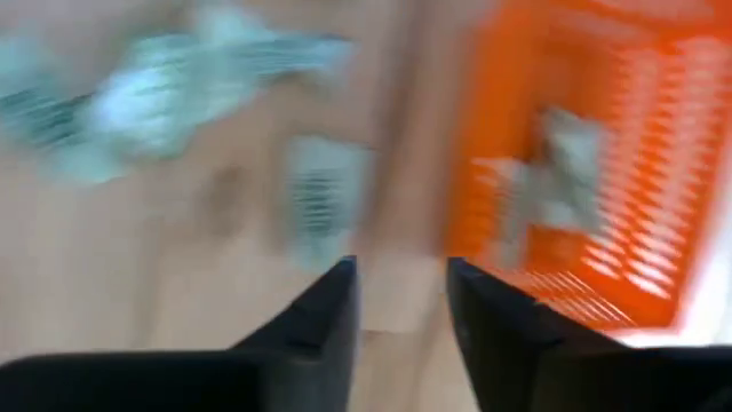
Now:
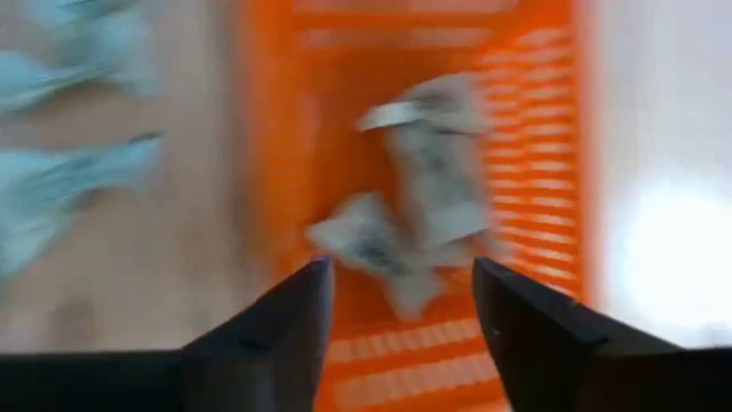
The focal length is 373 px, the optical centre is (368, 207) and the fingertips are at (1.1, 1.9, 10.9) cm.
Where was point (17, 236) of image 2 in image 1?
[214, 94]
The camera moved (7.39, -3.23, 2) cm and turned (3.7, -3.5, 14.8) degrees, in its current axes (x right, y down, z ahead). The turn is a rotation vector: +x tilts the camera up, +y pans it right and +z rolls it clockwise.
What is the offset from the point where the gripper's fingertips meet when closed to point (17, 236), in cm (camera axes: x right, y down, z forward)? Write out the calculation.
In image 1: (214, 94)
Lens distortion: small
With the camera's turn undone = (214, 94) rotated by (-3.7, 3.5, -14.8) degrees = (222, 160)
Parallax in x = 222 - 17 = 205 px
Pixels from centre = 222 - 368 = -146 px
Depth = (focal length * move right - pixels from centre * move ahead) / parallax = (373 * 7.39 - (-146) * 2) / 205 = (2756.47 - (-292)) / 205 = 3048.47 / 205 = 14.9 cm
Right of the camera ≈ -14.2 cm
Down from the camera ≈ 1.2 cm
From the fingertips = (right, down, depth) - fingertips = (-14.2, 1.2, 14.9) - (1.1, 1.9, 10.9) = (-15.3, -0.7, 4.0) cm
Between the fingers? no
